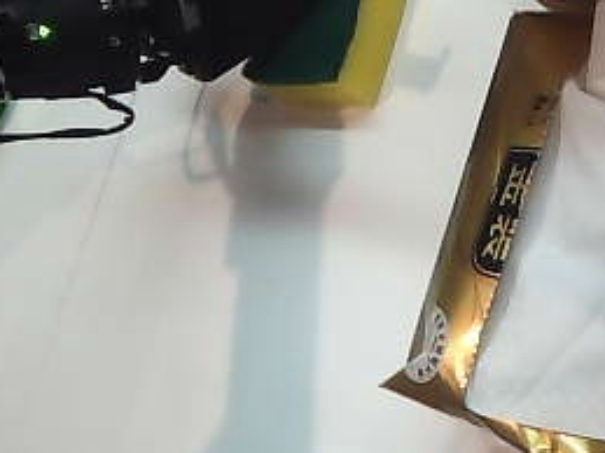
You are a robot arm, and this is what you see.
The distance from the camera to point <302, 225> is 50.0 centimetres.
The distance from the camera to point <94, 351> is 61.2 centimetres.
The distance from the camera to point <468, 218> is 32.7 centimetres.
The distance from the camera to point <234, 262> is 53.3 centimetres.
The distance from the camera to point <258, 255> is 51.8 centimetres.
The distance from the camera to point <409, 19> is 48.5 centimetres.
